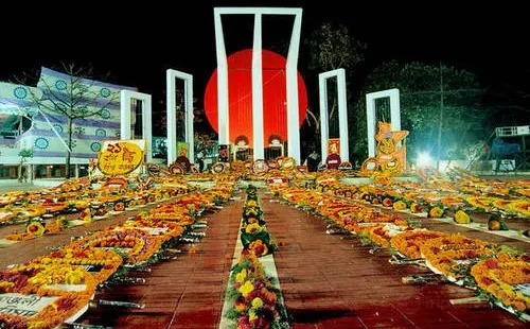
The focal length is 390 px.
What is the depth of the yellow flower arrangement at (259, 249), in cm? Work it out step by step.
Opposite edges: (251, 241), (267, 254)
True span ≈ 24.7 cm
Span in pixels = √((267 - 251)² + (254 - 241)²) = 21 px
Distance = focal length × true span / span in pixels = 390 × 24.7 / 21 = 458.7 cm
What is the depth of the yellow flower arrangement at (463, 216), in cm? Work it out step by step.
Opposite edges: (453, 217), (470, 217)
True span ≈ 30.6 cm
Span in pixels = 470 - 453 = 17 px
Distance = focal length × true span / span in pixels = 390 × 30.6 / 17 = 702.0 cm
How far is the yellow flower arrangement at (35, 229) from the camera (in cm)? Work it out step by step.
Opposite edges: (25, 229), (45, 229)
True span ≈ 31.3 cm
Span in pixels = 45 - 25 = 20 px
Distance = focal length × true span / span in pixels = 390 × 31.3 / 20 = 610.4 cm
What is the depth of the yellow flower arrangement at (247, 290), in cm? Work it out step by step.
Opposite edges: (240, 293), (252, 282)
True span ≈ 12.1 cm
Span in pixels = √((252 - 240)² + (293 - 282)²) = 16 px
Distance = focal length × true span / span in pixels = 390 × 12.1 / 16 = 294.9 cm
